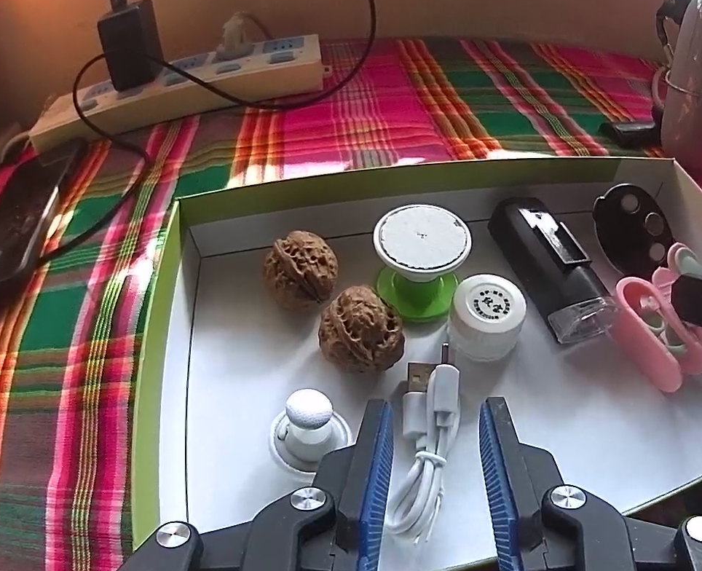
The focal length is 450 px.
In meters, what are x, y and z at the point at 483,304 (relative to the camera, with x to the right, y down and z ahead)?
(0.046, 0.006, 0.150)

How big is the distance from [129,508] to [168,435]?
0.035m

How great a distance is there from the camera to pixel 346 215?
0.628 ft

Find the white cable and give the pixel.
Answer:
(427, 451)

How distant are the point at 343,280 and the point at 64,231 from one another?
0.181 m

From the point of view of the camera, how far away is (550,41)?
0.398 meters

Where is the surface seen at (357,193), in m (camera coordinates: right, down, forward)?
(0.002, -0.038, 0.183)

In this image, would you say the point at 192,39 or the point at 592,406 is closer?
the point at 592,406

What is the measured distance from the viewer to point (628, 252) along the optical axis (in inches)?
6.53

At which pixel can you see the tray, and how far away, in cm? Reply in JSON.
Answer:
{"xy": [172, 357], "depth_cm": 14.9}

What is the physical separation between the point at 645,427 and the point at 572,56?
39.6cm

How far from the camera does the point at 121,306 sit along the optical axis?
7.38 inches

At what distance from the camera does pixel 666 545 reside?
5.5 centimetres

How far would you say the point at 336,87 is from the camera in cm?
30.1

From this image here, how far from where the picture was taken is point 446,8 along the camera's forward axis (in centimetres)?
37.6

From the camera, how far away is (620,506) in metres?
0.114

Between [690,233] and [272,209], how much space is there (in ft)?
0.657

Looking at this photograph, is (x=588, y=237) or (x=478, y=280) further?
(x=588, y=237)
